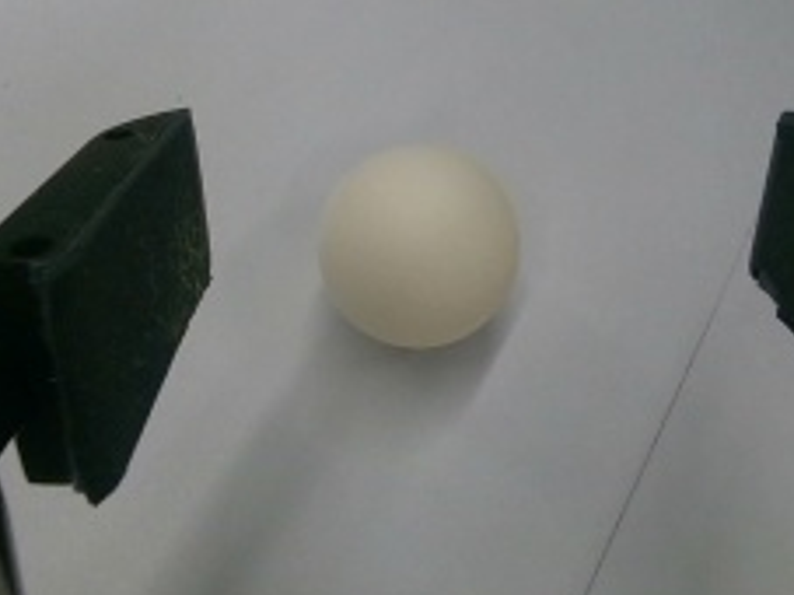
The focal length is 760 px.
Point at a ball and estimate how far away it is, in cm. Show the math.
Position in the image: (421, 243)
Endpoints: (419, 145), (419, 348)
Apparent span = 348 - 145 = 203 px
Physical span ≈ 3.8 cm
Distance = focal length * physical span / apparent span = 760 * 3.8 / 203 = 14.2 cm
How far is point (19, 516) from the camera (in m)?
0.136
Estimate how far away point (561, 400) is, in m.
0.163
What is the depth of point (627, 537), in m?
0.152
